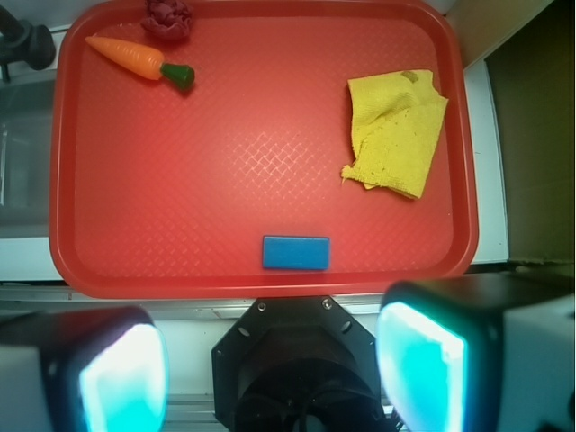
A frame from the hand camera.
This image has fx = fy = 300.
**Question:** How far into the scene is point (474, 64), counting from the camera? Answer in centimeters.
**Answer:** ~28.9 cm

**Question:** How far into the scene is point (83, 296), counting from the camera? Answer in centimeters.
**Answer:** ~28.3 cm

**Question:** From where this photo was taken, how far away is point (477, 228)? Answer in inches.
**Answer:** ~11.2 in

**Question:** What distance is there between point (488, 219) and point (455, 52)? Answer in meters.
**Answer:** ~0.180 m

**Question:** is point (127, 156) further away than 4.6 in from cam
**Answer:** yes

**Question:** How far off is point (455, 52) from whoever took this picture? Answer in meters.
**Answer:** ~0.297 m

